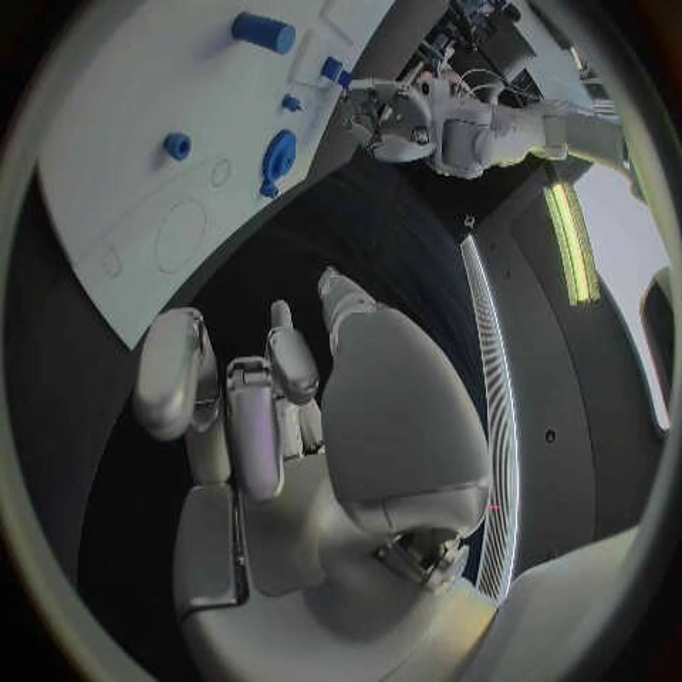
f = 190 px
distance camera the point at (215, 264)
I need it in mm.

The point at (215, 264) appears at a camera distance of 242 mm.

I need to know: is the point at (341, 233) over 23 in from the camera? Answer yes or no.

yes

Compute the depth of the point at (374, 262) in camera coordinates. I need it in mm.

The depth of the point at (374, 262) is 996 mm.

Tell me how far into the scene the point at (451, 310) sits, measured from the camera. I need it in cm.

The point at (451, 310) is at a depth of 140.0 cm.

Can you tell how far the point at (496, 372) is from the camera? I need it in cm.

In this image, the depth of the point at (496, 372) is roughly 127.3 cm.

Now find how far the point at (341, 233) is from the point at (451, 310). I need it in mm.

Between the point at (451, 310) and the point at (341, 233), the distance is 1061 mm.

